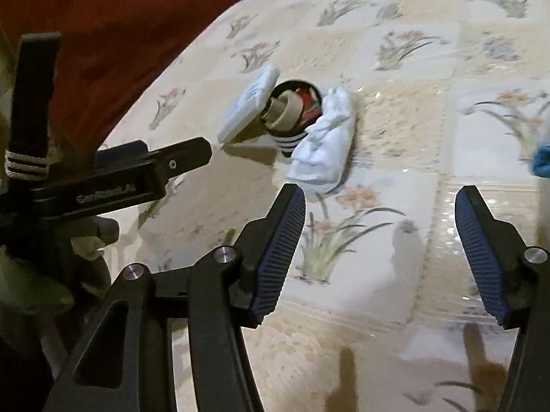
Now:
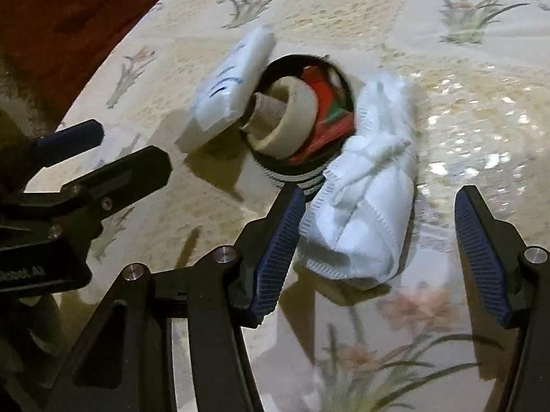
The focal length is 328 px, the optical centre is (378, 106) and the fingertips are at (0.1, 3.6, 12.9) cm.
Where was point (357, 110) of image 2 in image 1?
[323, 103]
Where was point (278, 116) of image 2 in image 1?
[283, 109]
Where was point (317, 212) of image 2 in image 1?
[301, 147]
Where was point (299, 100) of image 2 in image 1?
[293, 102]
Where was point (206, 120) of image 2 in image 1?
[244, 111]
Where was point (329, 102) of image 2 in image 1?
[309, 103]
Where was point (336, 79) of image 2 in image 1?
[313, 93]
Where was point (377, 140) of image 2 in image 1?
[331, 114]
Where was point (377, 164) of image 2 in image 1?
[331, 124]
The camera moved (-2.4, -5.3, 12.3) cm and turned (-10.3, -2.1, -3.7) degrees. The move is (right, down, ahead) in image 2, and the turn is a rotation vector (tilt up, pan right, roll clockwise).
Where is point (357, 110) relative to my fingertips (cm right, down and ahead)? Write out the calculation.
Same point in image 1: (323, 103)
Lens distortion: small
Corrected for the turn = (323, 103) rotated by (10.3, 2.1, 3.7) degrees = (337, 40)
Disparity in y = 40 - 110 = -70 px
Pixels from centre = 40 - 106 = -66 px
Depth = (focal length * move down - pixels from centre * move ahead) / disparity = (328 * (-5.3) - (-66) * 12.3) / (-70) = (-1738.4 - (-811.8)) / (-70) = -926.6 / (-70) = 13.2 cm
Right of the camera = (x - centre x) * depth / focal length = (357 - 378) * 13.2 / 328 = -0.8 cm
Down from the camera = (y - centre y) * depth / focal length = (110 - 106) * 13.2 / 328 = 0.2 cm
Offset = (right, down, depth) - fingertips = (-0.8, 0.2, 13.2) - (0.1, 3.6, 12.9) = (-0.9, -3.4, 0.3) cm
If I closed now, would that point be between the fingertips? no
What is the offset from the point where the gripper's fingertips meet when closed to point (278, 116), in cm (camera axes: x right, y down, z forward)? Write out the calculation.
Same point in image 1: (283, 109)
Lens distortion: small
Corrected for the turn = (283, 109) rotated by (10.3, 2.1, 3.7) degrees = (296, 44)
Disparity in y = 44 - 116 = -72 px
Pixels from centre = 44 - 106 = -62 px
Depth = (focal length * move down - pixels from centre * move ahead) / disparity = (328 * (-5.3) - (-62) * 12.3) / (-72) = (-1738.4 - (-762.6)) / (-72) = -975.8 / (-72) = 13.6 cm
Right of the camera ≈ -4.3 cm
Down from the camera ≈ 0.4 cm
Offset = (right, down, depth) - fingertips = (-4.3, 0.4, 13.6) - (0.1, 3.6, 12.9) = (-4.4, -3.2, 0.7) cm
If I closed now, would that point be between the fingertips? no
